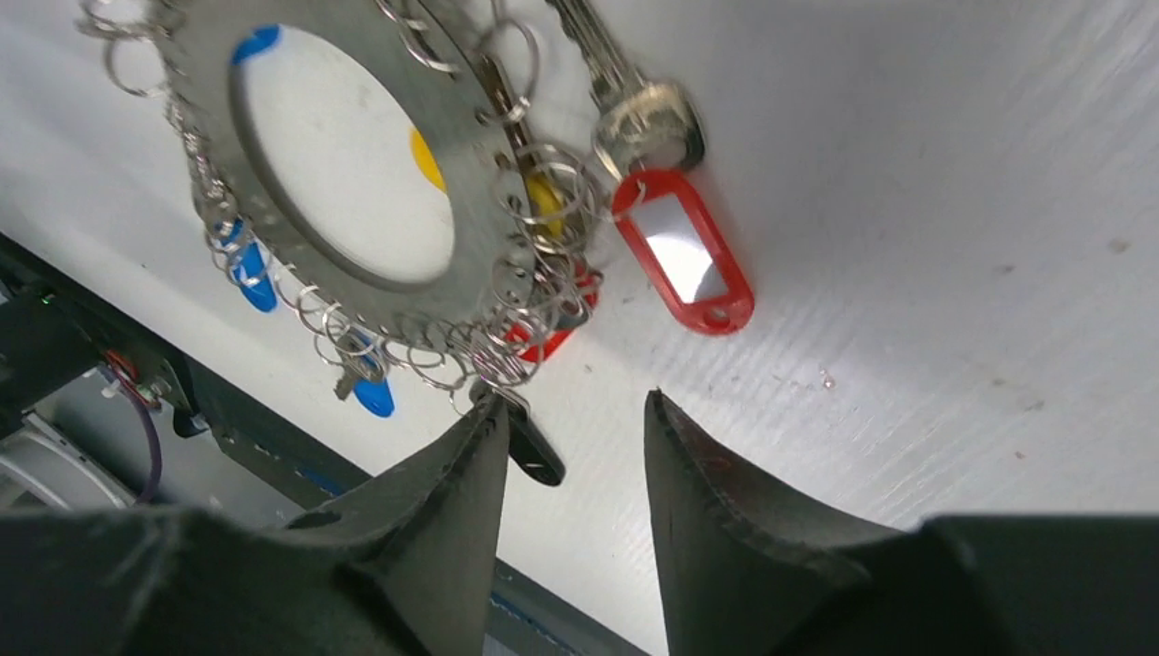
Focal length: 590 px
If you packed items into a bag while scanning the picture left to right, would the red tag at (682, 267) go in after the yellow tag at (427, 156)? yes
When the yellow tag at (427, 156) is spotted before the red tag at (682, 267) during a straight side-to-side glance across the photo, toward which side, left or right, is the glance moving? right
